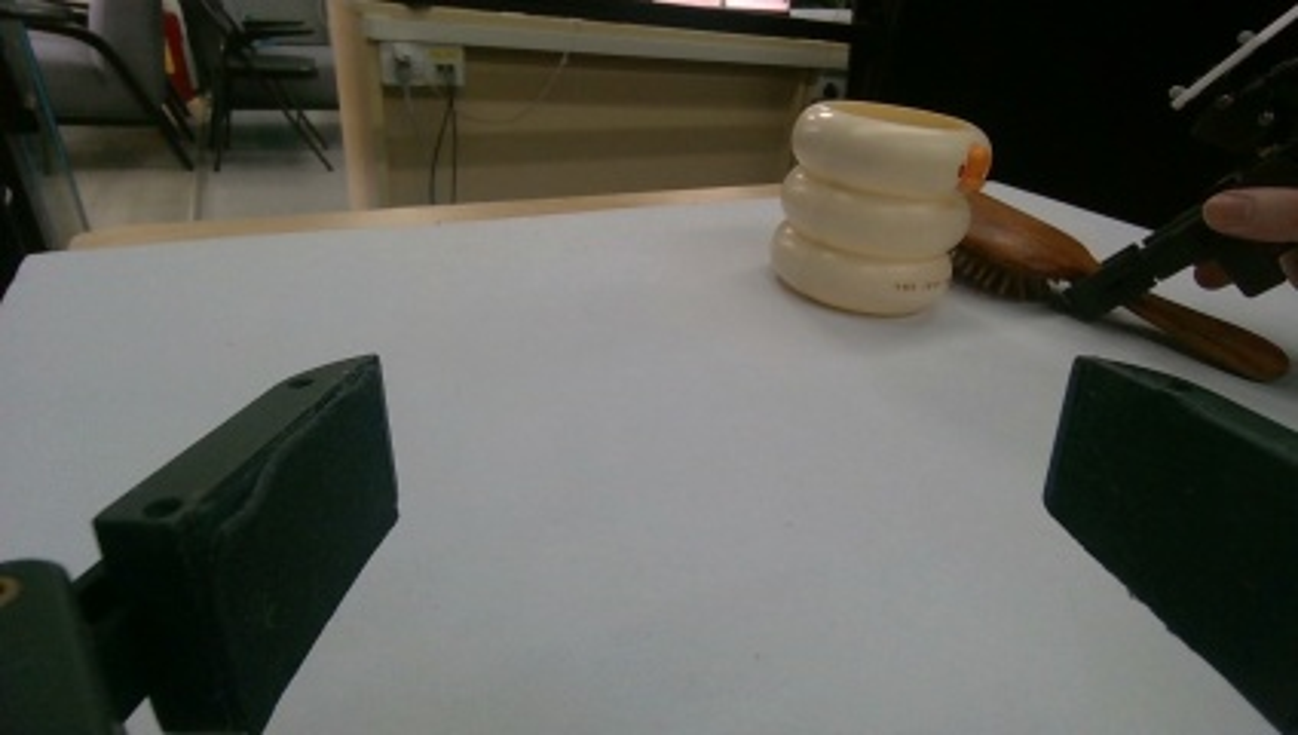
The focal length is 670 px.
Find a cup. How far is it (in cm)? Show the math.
Position in the image: (883, 206)
Opposite edges: (783, 190), (969, 228)
Apparent span = √((969 - 783)² + (228 - 190)²) = 190 px
Physical span ≈ 9.9 cm
Distance = focal length · physical span / apparent span = 670 · 9.9 / 190 = 34.9 cm
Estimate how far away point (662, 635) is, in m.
0.173
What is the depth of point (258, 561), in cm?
6.3
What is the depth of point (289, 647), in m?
0.068
